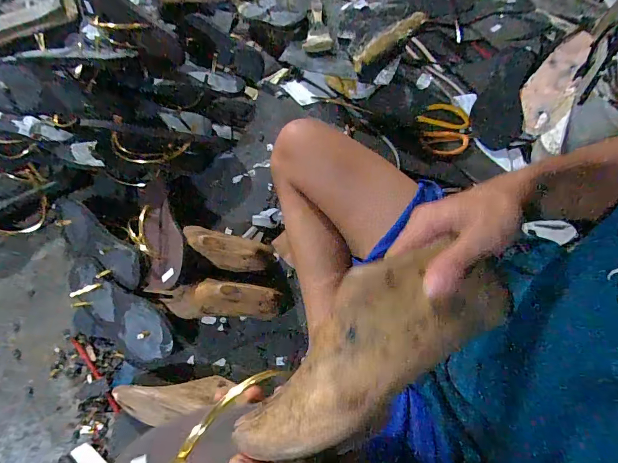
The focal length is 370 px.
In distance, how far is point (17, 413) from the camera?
587 mm

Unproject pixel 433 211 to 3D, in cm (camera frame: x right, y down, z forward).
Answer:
(10.4, -1.6, 30.8)

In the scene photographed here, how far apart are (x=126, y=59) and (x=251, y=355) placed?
588mm

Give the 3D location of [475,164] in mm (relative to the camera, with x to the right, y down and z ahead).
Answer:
(326, -132, 720)

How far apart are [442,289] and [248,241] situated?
15.83 inches

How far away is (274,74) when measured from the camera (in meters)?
0.796

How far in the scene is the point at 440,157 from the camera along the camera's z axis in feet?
2.359

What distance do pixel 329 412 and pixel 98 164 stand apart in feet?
1.956

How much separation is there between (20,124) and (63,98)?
4.51 inches

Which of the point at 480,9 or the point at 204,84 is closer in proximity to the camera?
the point at 204,84

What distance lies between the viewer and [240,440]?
28.0 centimetres

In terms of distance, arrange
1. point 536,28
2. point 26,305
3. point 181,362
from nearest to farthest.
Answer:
point 181,362 → point 26,305 → point 536,28

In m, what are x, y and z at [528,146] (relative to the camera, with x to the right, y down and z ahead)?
(0.425, -0.164, 0.713)

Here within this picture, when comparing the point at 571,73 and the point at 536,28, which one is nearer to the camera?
the point at 571,73

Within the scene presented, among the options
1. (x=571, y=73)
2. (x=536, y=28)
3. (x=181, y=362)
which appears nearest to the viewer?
(x=181, y=362)

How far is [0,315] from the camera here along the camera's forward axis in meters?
0.640

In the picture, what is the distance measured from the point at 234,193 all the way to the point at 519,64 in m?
0.656

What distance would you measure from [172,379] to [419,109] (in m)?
0.677

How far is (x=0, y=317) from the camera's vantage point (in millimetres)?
638

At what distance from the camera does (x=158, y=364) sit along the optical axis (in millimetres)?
583

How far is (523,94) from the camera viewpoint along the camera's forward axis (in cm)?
74.3

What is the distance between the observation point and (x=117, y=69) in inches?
26.70

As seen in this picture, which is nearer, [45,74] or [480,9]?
[45,74]
